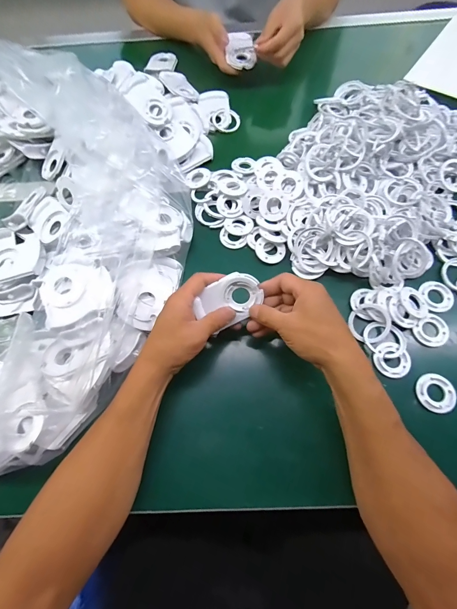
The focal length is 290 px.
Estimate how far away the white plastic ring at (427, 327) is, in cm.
38.0
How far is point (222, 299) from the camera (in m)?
0.34
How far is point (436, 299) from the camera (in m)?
0.39
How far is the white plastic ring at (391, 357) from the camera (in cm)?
36.7
